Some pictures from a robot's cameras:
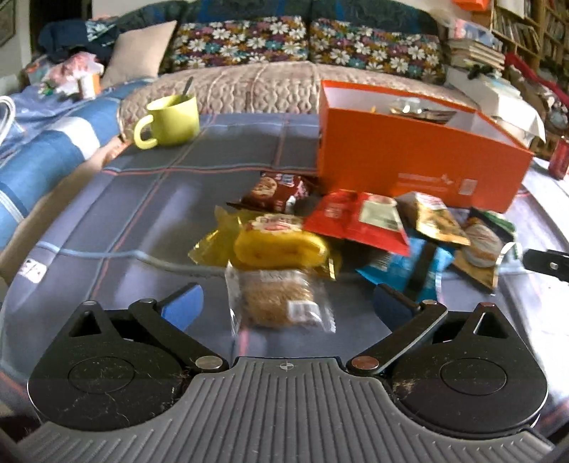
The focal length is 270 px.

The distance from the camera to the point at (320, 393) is 2 inches.
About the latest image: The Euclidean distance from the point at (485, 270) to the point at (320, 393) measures 10 inches.
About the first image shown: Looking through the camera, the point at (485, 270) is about 8 inches away.
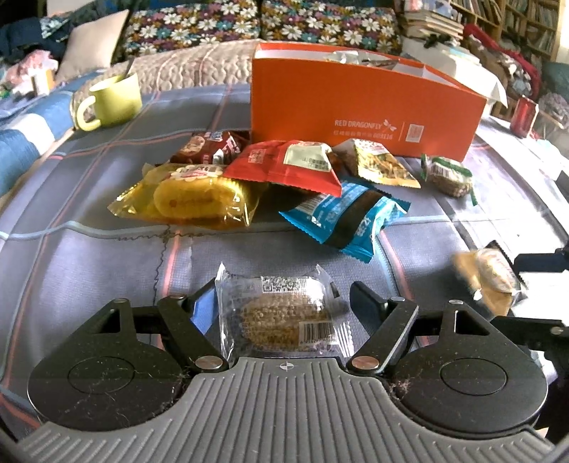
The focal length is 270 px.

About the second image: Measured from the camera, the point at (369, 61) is 11 inches away.
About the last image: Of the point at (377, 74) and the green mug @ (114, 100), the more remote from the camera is the green mug @ (114, 100).
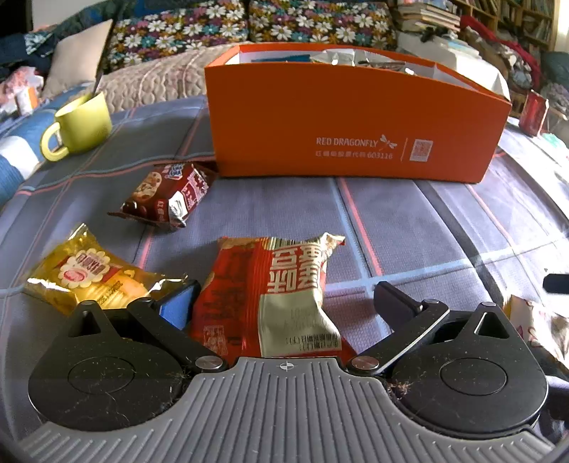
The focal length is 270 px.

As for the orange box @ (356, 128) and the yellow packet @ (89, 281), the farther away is the orange box.
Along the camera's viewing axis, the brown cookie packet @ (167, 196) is 7 inches out.
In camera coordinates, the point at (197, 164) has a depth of 8 inches.
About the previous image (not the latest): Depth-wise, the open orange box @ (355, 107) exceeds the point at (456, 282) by 3 inches.
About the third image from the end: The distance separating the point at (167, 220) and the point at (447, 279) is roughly 11 inches.
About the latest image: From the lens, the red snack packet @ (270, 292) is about 5 inches away.
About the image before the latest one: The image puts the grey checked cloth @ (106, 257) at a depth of 7 inches.
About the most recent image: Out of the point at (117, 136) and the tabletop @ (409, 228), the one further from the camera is the point at (117, 136).
